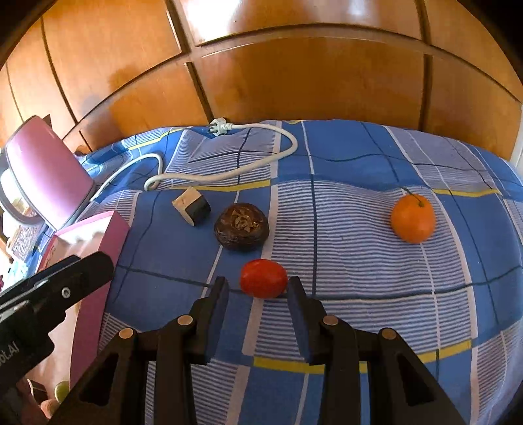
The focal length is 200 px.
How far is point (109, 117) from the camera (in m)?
0.309
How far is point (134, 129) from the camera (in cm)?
33.7
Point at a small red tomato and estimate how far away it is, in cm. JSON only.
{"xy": [262, 278], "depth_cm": 12.0}
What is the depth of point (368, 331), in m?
0.100
